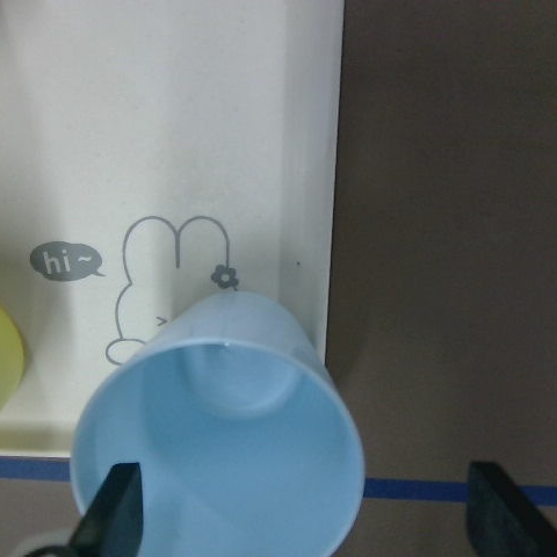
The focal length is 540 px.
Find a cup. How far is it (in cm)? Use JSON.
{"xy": [228, 411], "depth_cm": 22.3}
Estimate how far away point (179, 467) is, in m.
0.19
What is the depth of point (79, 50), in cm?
19.4
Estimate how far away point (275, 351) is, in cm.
13.5
